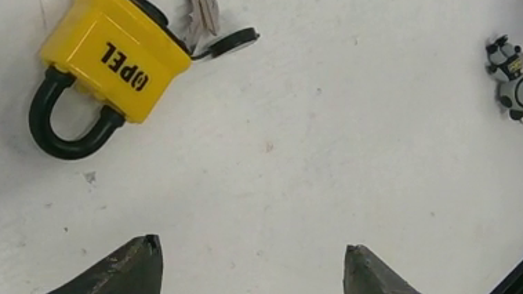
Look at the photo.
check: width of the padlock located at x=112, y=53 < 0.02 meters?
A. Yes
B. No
B. No
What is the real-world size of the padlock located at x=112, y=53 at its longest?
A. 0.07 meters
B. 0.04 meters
A. 0.07 meters
